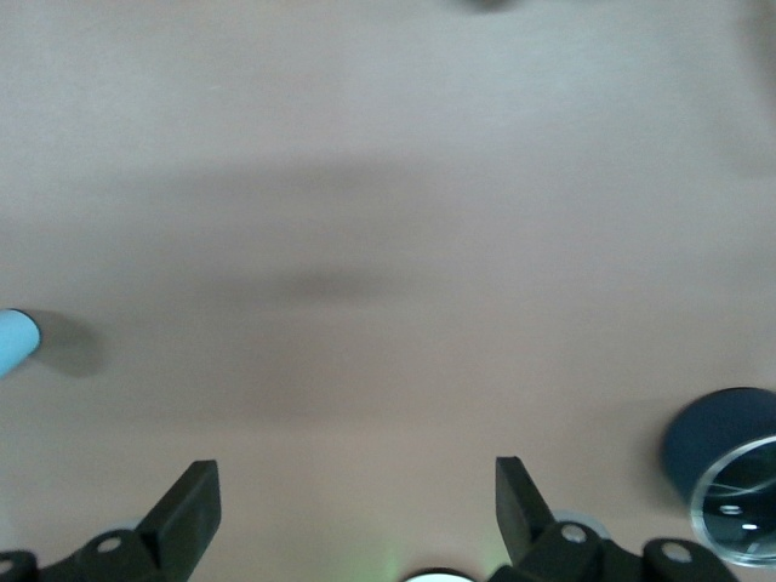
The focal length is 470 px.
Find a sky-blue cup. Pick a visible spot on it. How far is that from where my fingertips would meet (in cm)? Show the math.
Where the fingertips would meet: pixel (360, 463), depth: about 16.4 cm
Sky-blue cup: pixel (15, 342), depth: about 51.1 cm
Ahead = object depth - fingertip depth = 51.1 - 16.4 = 34.7 cm
Right of the fingertips: about -40.3 cm
Down from the fingertips: about -0.5 cm
Total distance = sqrt(ahead^2 + right^2 + down^2) = sqrt(34.7^2 + (-40.3)^2 + (-0.5)^2) = 53.2 cm
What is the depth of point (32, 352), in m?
0.555
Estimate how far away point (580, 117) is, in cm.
43.4
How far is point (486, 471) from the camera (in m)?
0.587
